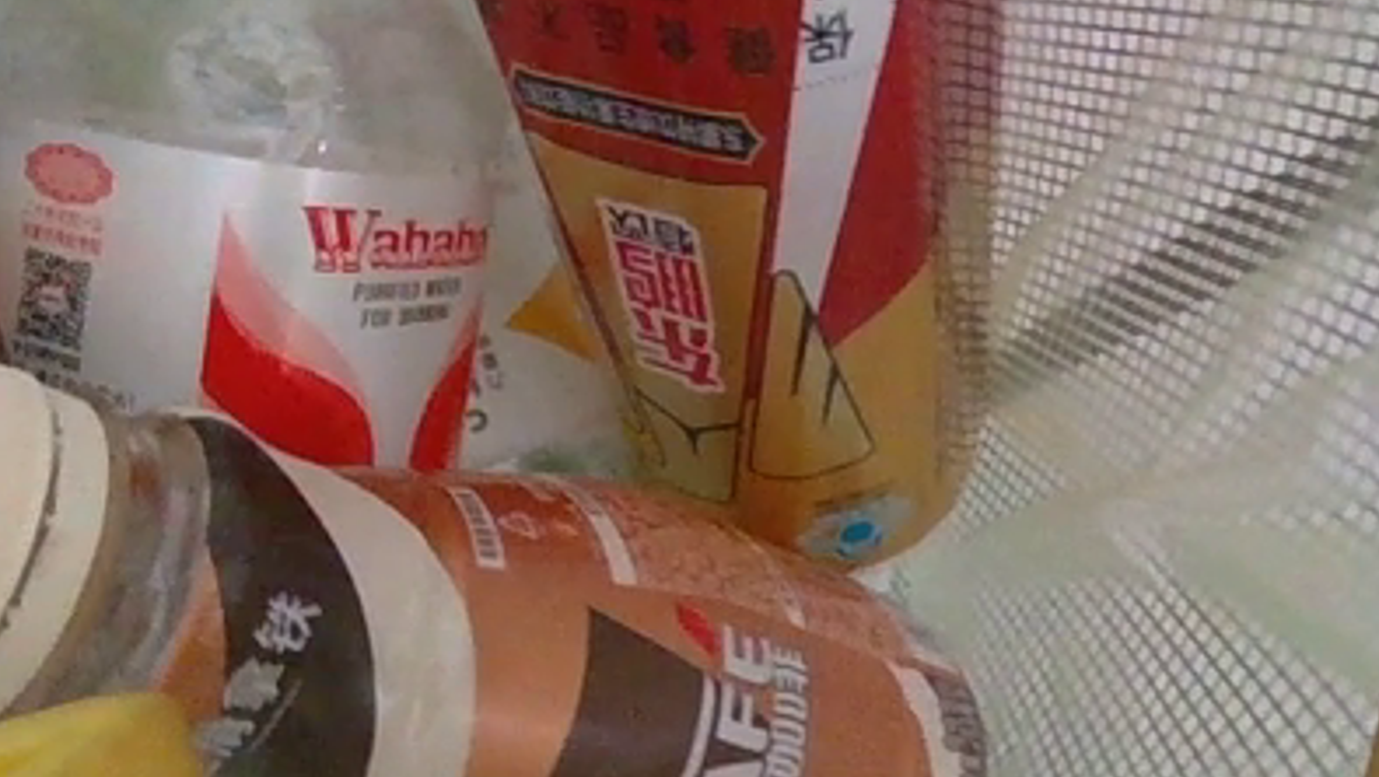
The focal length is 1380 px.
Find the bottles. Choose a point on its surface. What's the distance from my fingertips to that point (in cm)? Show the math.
Where the fingertips would meet: at (782, 769), depth ≈ 9.3 cm
Bottles: at (722, 71), depth ≈ 15.9 cm
Forward = object depth − fingertip depth = 15.9 − 9.3 = 6.6 cm
Right of the fingertips ≈ -0.6 cm
Down from the fingertips ≈ -5.6 cm
Straight-line distance = √(forward² + right² + down²) = √(6.6² + (-0.6)² + (-5.6)²) = 8.7 cm
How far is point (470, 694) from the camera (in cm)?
14.2
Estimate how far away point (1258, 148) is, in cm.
17.5
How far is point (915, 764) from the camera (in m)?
0.191
